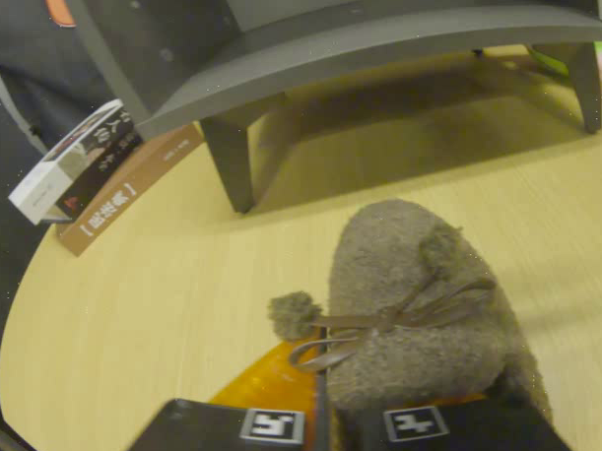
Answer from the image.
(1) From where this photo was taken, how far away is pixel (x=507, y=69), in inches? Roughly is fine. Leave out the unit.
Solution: 14
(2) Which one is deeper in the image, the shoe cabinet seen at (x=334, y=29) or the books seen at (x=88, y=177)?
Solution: books
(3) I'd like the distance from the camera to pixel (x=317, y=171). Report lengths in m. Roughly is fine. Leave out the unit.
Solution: 0.30
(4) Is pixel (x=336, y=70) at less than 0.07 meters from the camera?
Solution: no
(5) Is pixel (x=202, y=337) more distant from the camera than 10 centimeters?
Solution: yes
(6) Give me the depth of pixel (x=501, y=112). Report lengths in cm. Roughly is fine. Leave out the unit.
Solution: 27
